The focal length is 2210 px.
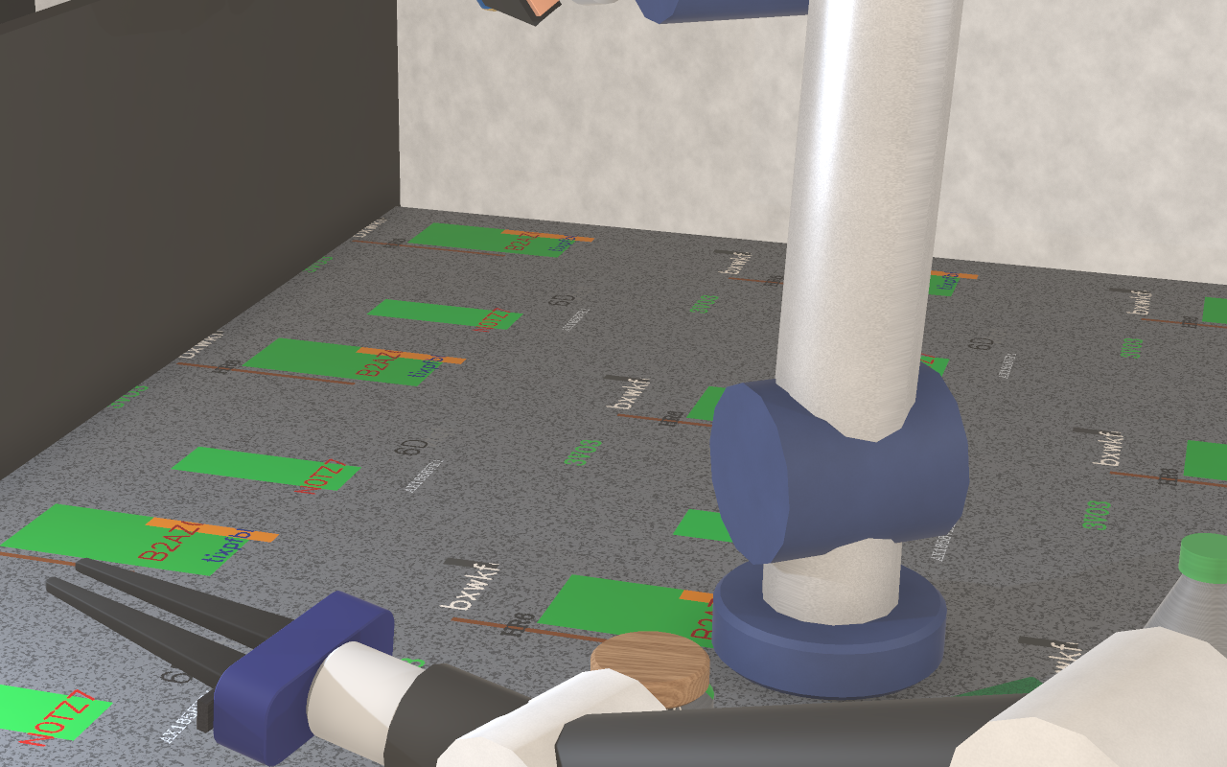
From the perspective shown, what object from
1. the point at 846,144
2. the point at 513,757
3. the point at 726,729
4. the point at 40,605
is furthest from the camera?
the point at 40,605

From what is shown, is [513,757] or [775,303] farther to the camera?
[775,303]

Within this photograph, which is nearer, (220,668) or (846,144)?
(220,668)

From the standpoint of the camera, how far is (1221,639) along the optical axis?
1.049 metres

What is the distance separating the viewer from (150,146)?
170.0cm

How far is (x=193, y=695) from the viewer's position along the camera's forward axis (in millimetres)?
1250

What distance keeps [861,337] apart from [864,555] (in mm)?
135

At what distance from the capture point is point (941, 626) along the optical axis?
128.1 cm

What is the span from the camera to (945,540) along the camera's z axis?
1468mm

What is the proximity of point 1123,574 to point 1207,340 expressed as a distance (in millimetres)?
500

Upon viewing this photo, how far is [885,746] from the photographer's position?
0.726 metres

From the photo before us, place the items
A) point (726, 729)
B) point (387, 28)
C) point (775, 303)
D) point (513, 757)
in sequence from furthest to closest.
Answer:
1. point (387, 28)
2. point (775, 303)
3. point (513, 757)
4. point (726, 729)

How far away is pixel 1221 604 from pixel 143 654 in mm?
617

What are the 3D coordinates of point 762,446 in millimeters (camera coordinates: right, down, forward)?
(83, 35, 1233)

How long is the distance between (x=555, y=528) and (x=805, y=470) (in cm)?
30.5

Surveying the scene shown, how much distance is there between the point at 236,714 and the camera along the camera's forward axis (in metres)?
0.932

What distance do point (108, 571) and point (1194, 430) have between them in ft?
3.041

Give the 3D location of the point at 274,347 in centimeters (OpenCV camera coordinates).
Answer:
(-27.7, -2.9, 181.0)

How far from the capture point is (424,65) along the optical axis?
459.1 centimetres

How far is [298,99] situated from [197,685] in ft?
2.677

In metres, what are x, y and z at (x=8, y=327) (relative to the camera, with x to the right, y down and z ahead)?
(-0.417, -0.039, 1.526)

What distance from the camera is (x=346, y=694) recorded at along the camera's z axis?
94.0cm
